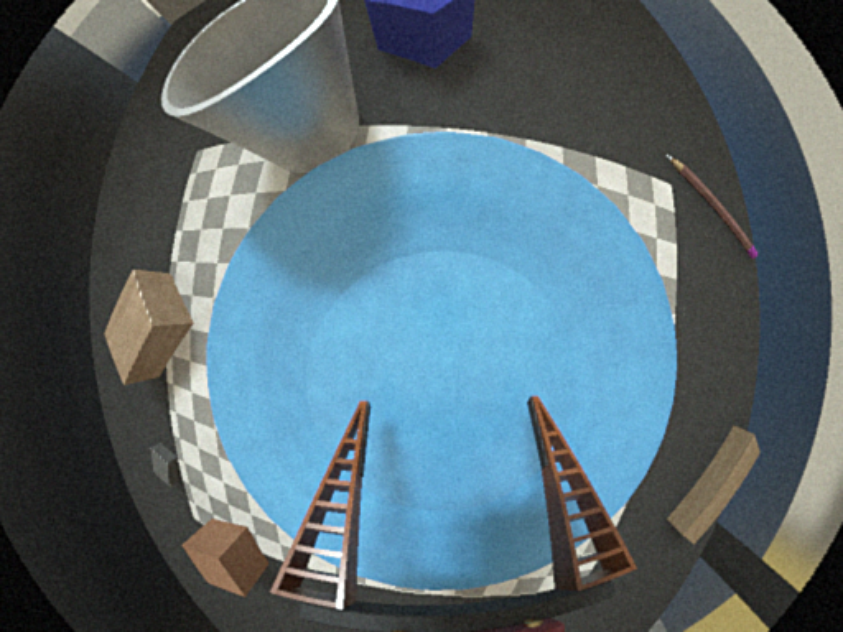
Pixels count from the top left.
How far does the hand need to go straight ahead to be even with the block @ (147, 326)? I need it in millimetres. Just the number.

18

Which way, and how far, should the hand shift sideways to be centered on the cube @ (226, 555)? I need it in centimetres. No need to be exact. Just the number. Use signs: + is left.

+14

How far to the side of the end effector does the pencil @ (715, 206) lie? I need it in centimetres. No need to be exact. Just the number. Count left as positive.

-19

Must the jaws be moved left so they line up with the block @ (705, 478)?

no

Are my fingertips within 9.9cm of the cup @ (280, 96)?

no

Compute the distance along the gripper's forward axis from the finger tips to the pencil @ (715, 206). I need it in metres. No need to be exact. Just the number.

0.08

